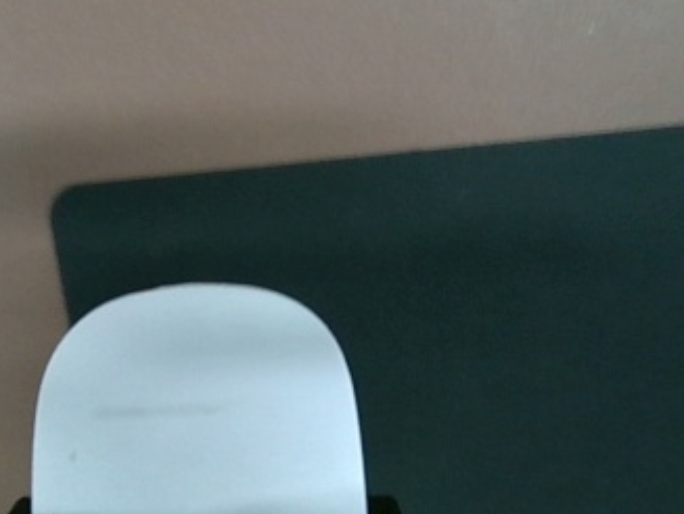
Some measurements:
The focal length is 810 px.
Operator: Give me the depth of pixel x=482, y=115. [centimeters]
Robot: 24.6 cm.
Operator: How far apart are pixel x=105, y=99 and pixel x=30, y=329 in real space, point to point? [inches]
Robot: 3.2 in.
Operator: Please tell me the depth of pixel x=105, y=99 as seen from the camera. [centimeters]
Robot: 24.3 cm.
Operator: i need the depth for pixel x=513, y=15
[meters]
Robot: 0.238 m.
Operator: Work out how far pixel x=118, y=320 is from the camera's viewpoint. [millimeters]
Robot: 150 mm.
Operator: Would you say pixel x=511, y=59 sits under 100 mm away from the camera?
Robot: No.
